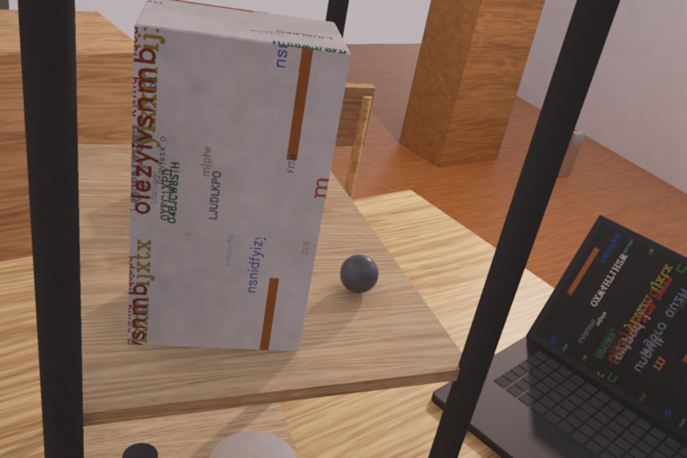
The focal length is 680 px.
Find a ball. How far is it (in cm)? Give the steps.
Location: (358, 273)
Opposite edges: (359, 254), (359, 293)
Apparent size = 293 − 254 = 39 px
Real size ≈ 2.5 cm
Depth = focal length × real size ÷ apparent size = 680 × 2.5 ÷ 39 = 43.6 cm
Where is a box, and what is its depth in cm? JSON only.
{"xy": [228, 172], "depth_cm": 32.3}
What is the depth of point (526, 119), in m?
4.741
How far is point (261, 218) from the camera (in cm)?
33.8
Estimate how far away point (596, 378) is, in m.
0.913
